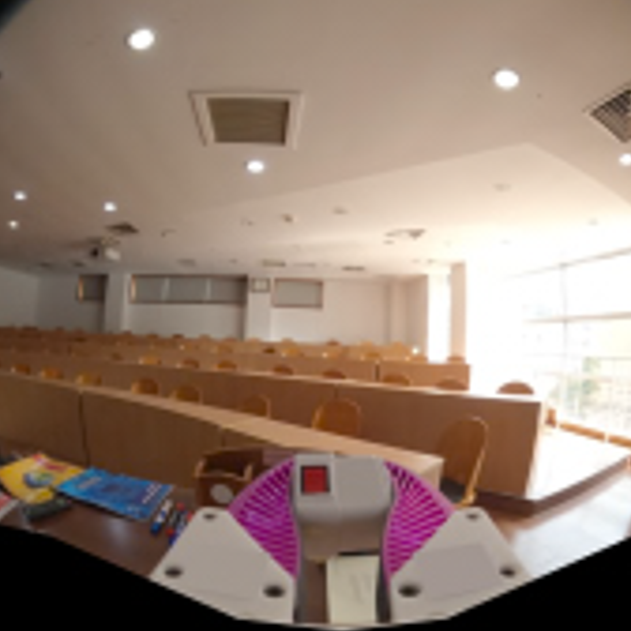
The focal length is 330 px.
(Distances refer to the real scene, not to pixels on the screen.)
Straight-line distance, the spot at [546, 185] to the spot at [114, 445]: 3987 mm.
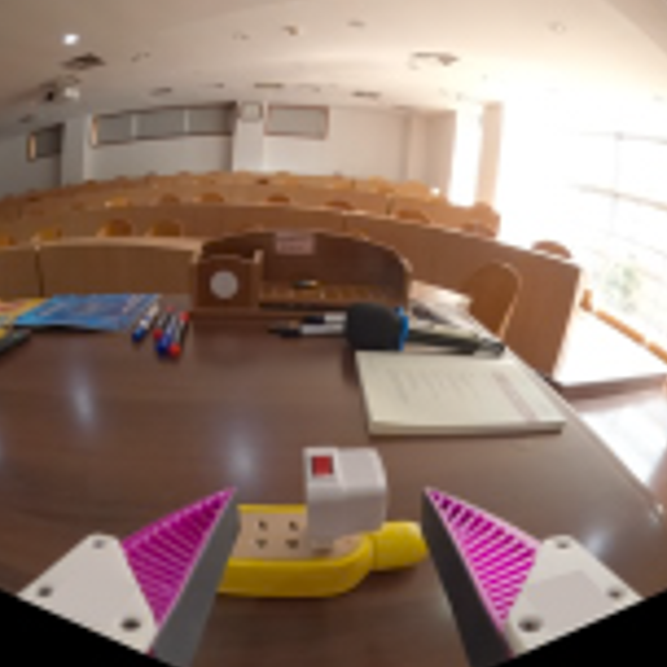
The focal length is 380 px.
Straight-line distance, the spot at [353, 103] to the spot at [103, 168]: 4812 mm.
